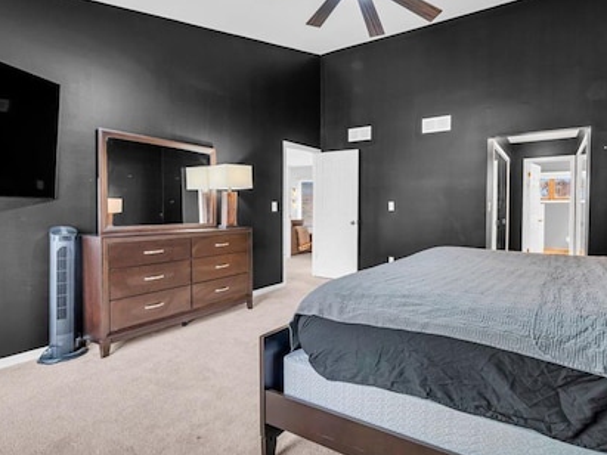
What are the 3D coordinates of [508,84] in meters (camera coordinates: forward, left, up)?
(3.72, -2.30, 1.59)

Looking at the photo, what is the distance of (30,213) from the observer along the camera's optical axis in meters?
3.02

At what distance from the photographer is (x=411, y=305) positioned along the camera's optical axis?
131cm

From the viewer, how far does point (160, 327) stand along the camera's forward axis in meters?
3.24

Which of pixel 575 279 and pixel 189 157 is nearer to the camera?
pixel 575 279

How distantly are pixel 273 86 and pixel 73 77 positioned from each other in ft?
7.14

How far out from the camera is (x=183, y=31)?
389 cm

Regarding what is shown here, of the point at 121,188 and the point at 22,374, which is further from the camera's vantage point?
the point at 121,188

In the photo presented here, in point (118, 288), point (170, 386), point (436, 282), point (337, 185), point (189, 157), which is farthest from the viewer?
point (337, 185)

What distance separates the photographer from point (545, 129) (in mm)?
3472

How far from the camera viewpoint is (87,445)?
1.93 meters

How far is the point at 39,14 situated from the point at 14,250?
5.68 ft

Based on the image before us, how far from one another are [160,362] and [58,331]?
0.78m

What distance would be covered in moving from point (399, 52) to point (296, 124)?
1.66 metres

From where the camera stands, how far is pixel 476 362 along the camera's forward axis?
3.64ft

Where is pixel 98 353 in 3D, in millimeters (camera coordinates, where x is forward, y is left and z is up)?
(3050, 1469, -926)

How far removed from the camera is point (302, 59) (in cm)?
507

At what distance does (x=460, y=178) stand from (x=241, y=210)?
262 cm

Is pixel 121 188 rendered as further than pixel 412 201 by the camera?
No

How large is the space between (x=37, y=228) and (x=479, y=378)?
3172mm

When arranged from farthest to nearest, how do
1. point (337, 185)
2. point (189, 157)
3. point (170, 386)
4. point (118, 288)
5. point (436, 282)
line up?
point (337, 185), point (189, 157), point (118, 288), point (170, 386), point (436, 282)

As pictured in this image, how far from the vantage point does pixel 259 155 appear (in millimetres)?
4603

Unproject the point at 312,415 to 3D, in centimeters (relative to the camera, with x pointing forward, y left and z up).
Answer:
(150, -5, -75)
